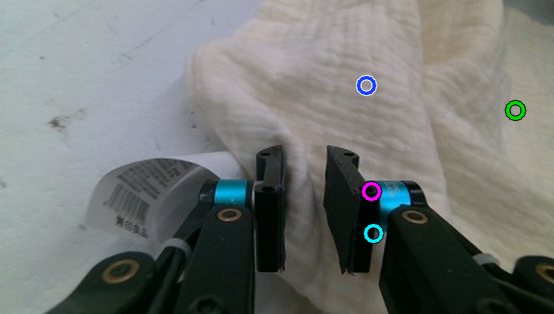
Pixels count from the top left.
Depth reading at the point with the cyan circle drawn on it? Roughly 73mm
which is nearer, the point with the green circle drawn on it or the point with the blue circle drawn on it The point with the blue circle drawn on it
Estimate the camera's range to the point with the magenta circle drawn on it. Roughly 73mm
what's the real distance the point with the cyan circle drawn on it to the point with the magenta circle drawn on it Roughly 11mm
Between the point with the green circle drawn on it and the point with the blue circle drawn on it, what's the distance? Roughly 121mm
